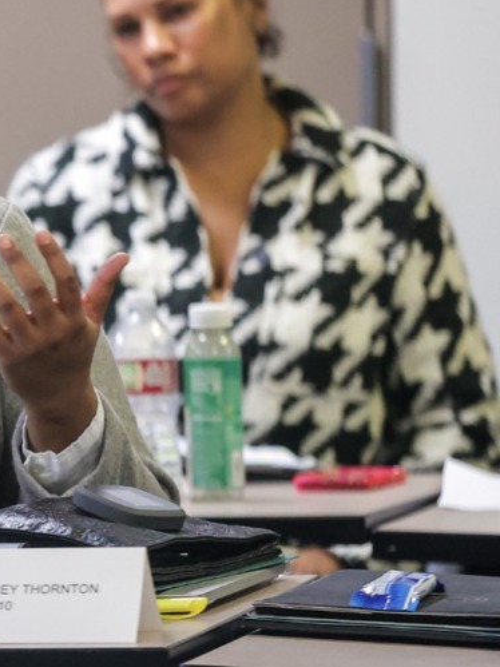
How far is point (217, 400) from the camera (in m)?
7.189
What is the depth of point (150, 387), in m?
7.414
